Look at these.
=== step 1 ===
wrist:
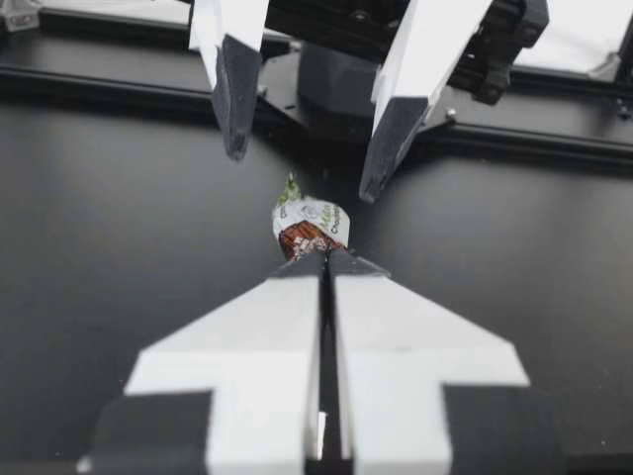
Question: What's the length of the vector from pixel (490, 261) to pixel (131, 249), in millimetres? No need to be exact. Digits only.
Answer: 270

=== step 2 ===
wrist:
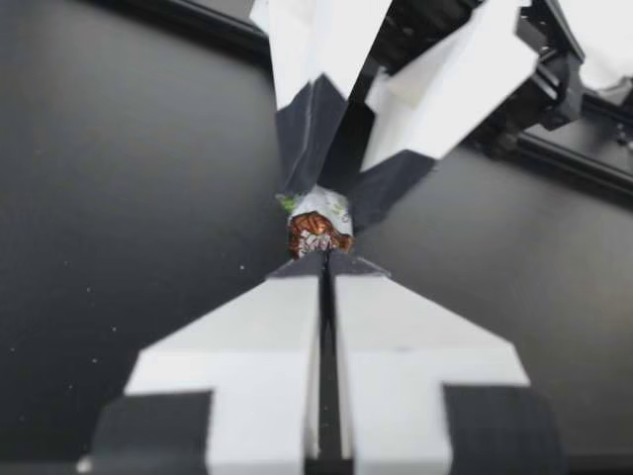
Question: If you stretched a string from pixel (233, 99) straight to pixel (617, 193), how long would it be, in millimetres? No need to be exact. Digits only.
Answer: 387

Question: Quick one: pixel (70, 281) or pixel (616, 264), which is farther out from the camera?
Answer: pixel (616, 264)

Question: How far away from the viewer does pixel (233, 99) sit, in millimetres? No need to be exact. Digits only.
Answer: 542

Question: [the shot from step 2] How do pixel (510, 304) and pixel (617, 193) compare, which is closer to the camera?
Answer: pixel (510, 304)

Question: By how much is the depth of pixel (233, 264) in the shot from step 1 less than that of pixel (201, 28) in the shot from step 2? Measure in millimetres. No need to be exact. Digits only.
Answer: 146

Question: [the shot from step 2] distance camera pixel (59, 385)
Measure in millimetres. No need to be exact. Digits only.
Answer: 318

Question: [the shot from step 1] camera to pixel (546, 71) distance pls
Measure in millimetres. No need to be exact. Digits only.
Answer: 754

